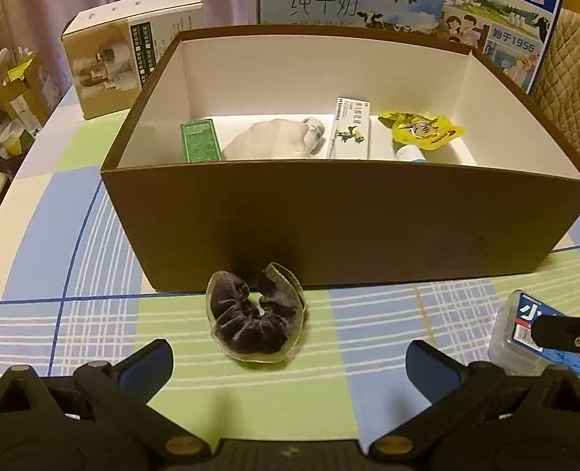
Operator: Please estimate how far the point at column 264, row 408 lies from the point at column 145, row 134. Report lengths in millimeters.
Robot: 207
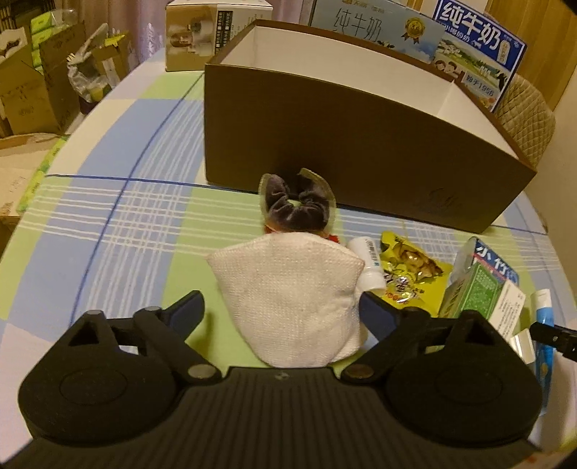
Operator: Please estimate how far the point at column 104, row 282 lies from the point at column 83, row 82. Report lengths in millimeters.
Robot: 920
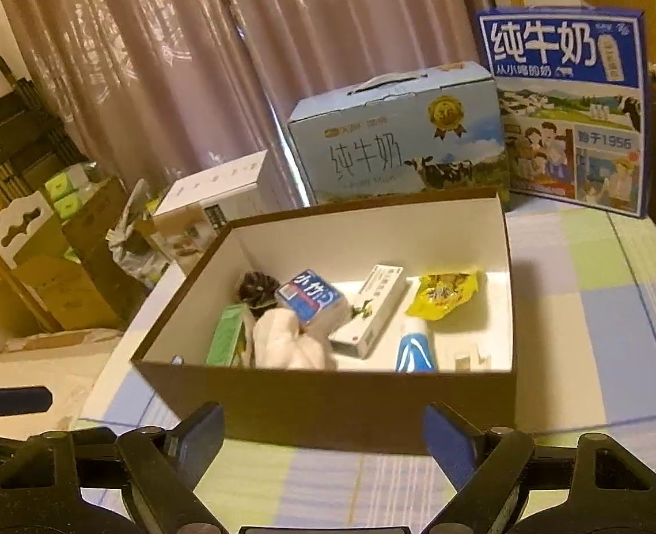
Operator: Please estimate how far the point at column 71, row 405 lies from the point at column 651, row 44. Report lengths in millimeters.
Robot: 1477
